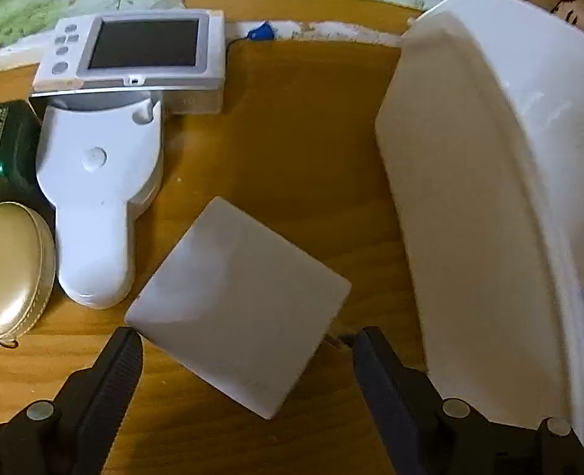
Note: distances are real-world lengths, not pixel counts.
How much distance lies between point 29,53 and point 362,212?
205 mm

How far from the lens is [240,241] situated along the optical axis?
12.4 cm

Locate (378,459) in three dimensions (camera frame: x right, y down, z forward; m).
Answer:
(0.039, 0.092, 0.137)

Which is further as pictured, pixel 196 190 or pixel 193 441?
pixel 196 190

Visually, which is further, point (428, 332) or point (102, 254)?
point (428, 332)

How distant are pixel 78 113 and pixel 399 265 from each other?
15.7 centimetres

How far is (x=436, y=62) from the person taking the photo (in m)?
0.120

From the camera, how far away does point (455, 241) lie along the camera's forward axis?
128 mm

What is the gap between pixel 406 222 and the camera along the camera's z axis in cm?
16.5

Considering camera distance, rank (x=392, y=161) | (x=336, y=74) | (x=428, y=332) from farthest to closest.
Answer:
1. (x=336, y=74)
2. (x=392, y=161)
3. (x=428, y=332)

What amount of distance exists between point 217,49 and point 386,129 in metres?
0.087

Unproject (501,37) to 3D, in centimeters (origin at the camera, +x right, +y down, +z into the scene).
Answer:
(10.4, -9.4, 14.5)

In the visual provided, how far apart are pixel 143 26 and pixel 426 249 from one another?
0.164m

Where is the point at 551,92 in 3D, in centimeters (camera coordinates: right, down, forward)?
(16.8, -8.9, 18.7)

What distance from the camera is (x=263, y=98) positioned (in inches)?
7.17

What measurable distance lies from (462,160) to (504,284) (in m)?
0.043

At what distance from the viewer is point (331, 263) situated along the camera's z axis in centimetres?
16.1

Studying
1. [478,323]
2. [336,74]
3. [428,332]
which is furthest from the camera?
[336,74]

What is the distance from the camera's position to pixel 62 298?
0.130 metres

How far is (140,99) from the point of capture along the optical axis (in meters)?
0.146

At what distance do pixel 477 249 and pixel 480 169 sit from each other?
2.6 centimetres

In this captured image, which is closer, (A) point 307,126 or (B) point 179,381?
(B) point 179,381

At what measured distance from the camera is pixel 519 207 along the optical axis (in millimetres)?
93
